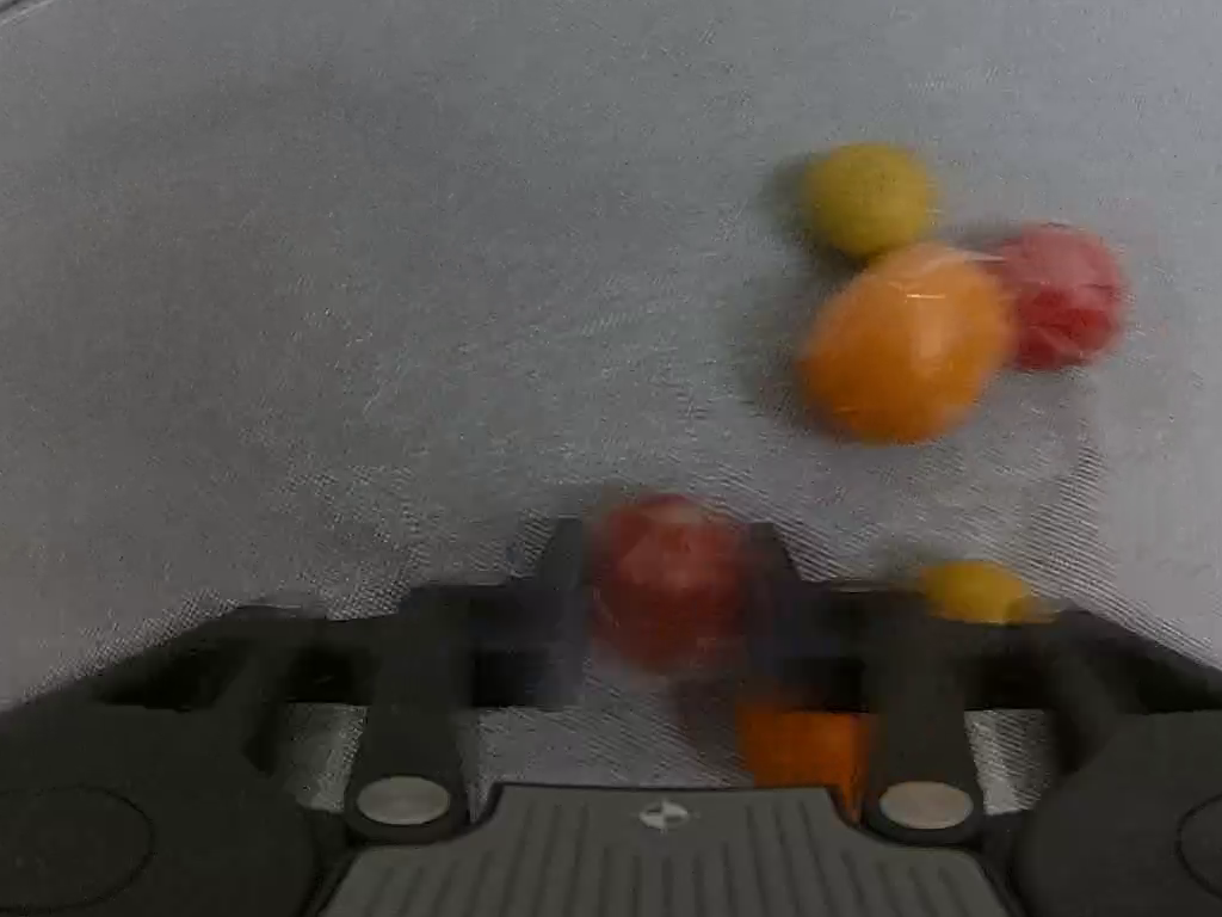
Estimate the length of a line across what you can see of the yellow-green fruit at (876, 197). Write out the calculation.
Real size ≈ 2.8 cm
Opposite edges: (803, 222), (931, 180)
Apparent size = √((931 - 803)² + (222 - 180)²) = 135 px
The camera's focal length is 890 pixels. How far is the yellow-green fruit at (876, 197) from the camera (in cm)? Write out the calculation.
Distance from the camera = focal length · real size / apparent size = 890 · 2.8 / 135 = 18.5 cm
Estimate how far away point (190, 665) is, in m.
0.078
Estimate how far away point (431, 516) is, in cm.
16.5
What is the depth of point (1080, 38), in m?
0.210
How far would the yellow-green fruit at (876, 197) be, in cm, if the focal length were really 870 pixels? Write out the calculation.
Distance from the camera = focal length · real size / apparent size = 870 · 2.8 / 135 = 18.0 cm
